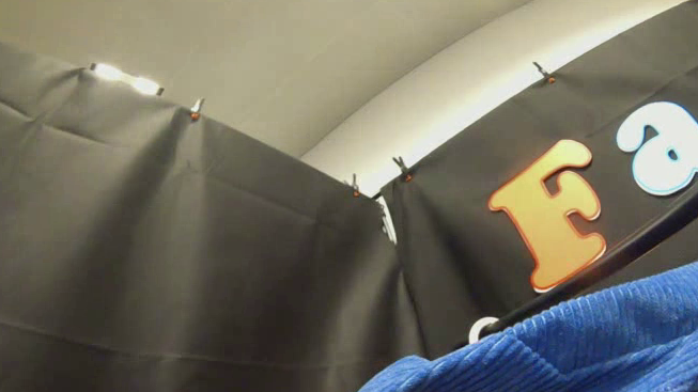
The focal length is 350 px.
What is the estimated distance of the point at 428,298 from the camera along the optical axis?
833mm

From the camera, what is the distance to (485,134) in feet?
3.228

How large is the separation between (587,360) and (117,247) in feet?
1.753

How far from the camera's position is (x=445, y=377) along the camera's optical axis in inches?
3.76

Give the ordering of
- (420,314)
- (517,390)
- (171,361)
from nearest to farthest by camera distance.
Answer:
(517,390), (171,361), (420,314)

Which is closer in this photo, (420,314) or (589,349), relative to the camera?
(589,349)

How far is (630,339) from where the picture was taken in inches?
3.67

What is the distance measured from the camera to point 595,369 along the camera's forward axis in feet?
0.310

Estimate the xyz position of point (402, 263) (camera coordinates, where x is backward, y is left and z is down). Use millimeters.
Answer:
(-945, -153, 215)

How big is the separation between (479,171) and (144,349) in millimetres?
920

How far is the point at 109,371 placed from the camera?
0.294 meters

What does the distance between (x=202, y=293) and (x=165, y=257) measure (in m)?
0.087

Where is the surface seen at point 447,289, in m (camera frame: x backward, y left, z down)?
(-0.810, -0.251, 0.266)

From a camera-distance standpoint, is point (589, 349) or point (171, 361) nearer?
point (589, 349)

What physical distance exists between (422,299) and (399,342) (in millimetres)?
162

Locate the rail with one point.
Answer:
(671, 218)

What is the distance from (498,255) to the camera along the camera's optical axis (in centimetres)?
75.2

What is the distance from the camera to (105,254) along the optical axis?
38.8 cm
